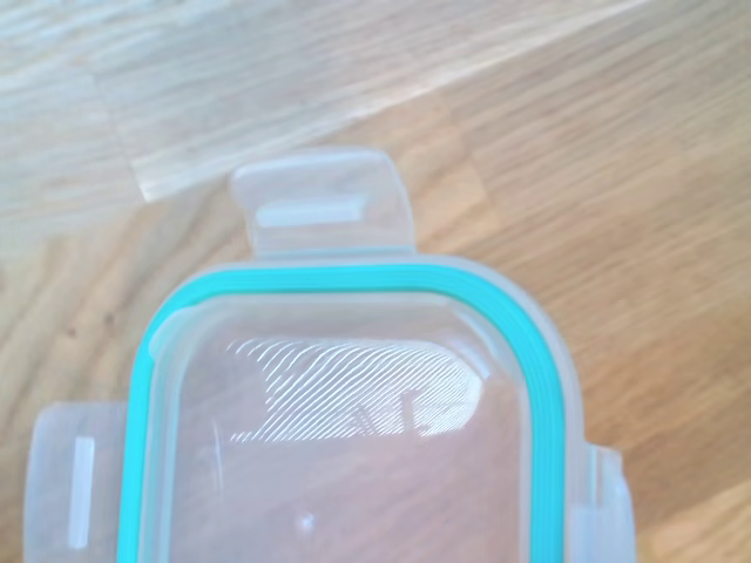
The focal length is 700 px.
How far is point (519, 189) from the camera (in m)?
0.232
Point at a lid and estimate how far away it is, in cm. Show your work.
Position in the image: (350, 398)
Edges: (137, 355), (567, 355)
Apparent size = 567 - 137 = 430 px
Physical size ≈ 13.4 cm
Depth = focal length · physical size / apparent size = 700 · 13.4 / 430 = 21.8 cm
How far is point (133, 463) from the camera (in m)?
0.213
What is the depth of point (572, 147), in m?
0.235
